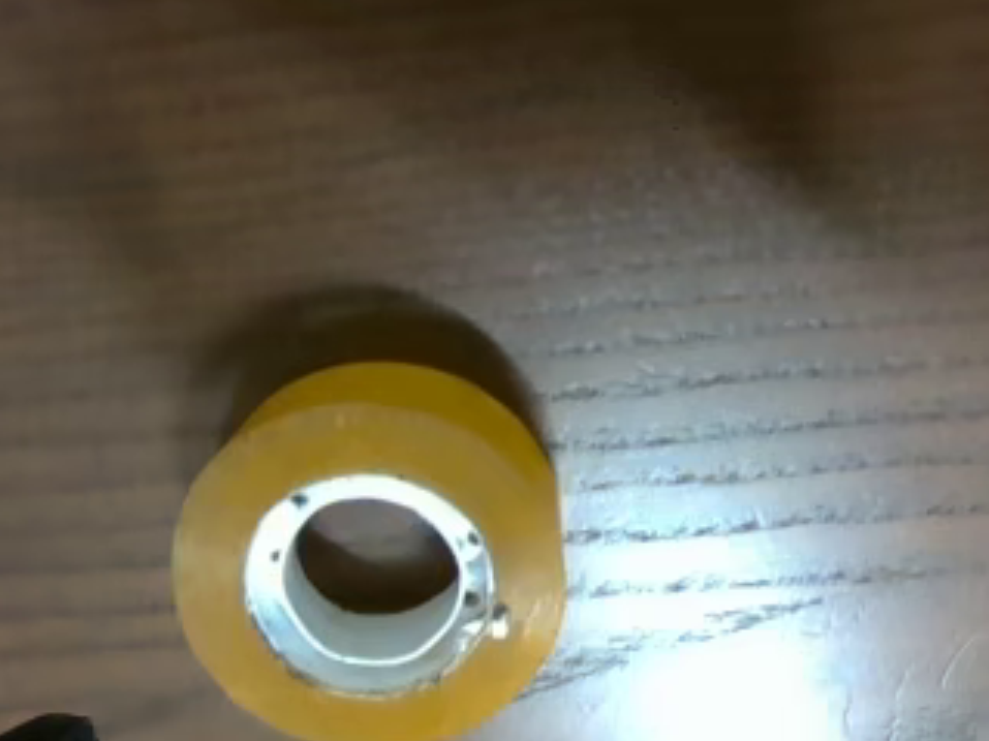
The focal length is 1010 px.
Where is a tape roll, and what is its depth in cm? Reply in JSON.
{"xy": [376, 432], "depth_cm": 13.0}
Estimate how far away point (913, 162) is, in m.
0.140
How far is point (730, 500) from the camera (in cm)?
15.6
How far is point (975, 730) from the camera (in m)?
0.173
